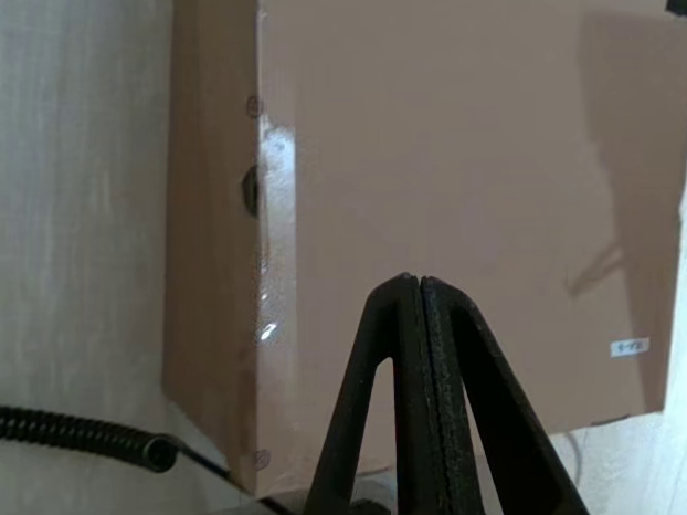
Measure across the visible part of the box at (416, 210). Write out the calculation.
Physical span ~ 35.8 cm
Endpoints: (168, 203), (678, 218)
Apparent span = sqrt((678 - 168)**2 + (218 - 203)**2) = 510 px
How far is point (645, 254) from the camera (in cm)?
51.3
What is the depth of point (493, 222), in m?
0.433
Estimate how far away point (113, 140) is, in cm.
44.6
